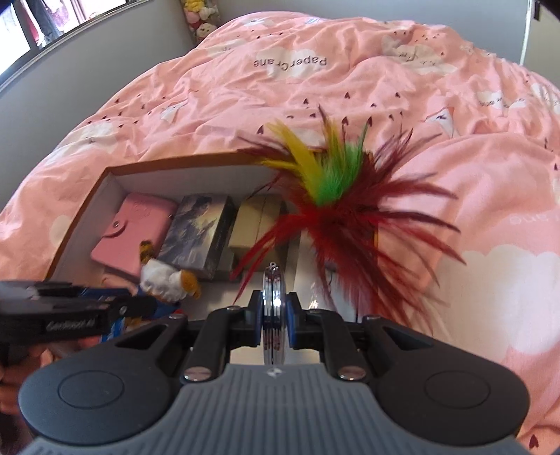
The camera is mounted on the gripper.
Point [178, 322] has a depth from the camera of 0.083 m.
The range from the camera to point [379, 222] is 0.158 m.
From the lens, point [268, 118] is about 0.355 m away.
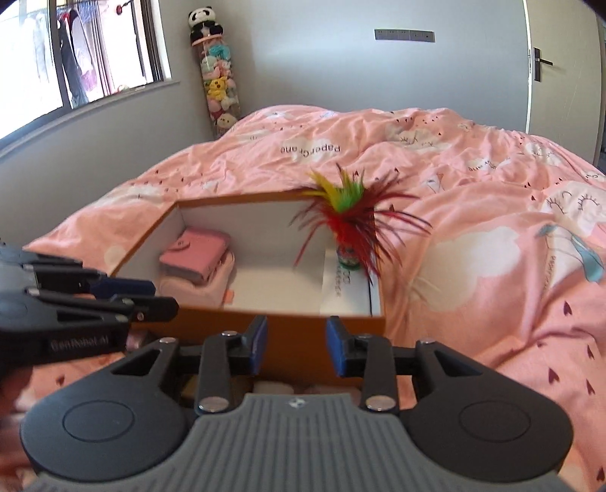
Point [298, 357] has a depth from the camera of 0.246 m.
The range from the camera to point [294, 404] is 0.055 m.
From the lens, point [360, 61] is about 1.704 m away.
